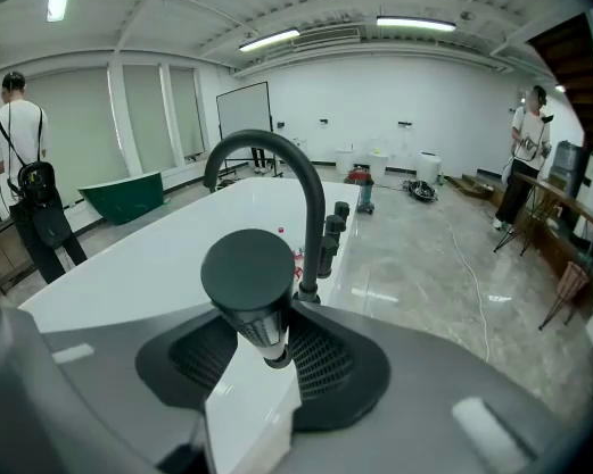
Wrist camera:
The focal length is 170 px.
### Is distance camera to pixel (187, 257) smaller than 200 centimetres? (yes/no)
yes

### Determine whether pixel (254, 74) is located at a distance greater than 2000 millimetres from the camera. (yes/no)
yes

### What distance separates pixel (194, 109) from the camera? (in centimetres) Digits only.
282.6

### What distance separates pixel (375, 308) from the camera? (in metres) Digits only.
0.951

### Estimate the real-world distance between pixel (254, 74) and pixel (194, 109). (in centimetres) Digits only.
198.1

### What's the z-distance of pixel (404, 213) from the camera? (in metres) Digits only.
1.933

